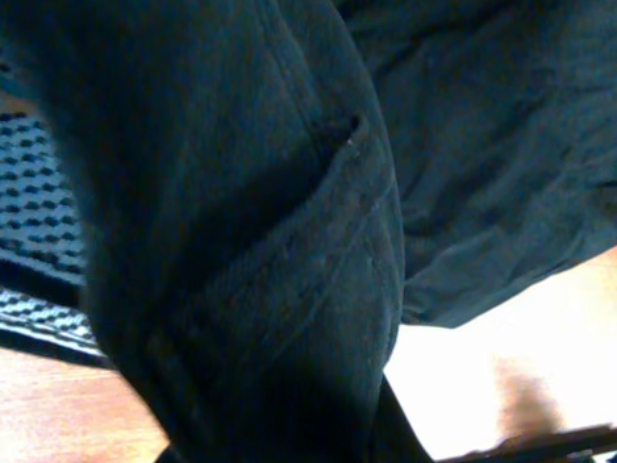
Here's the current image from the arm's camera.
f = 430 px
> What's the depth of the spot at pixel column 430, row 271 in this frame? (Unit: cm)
34.5
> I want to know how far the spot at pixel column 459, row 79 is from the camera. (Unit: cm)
29.8
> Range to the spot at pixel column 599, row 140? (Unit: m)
0.348
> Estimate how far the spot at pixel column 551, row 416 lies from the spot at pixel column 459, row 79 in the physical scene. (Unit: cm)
42.6
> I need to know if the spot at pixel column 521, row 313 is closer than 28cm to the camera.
No
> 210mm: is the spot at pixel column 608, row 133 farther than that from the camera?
Yes
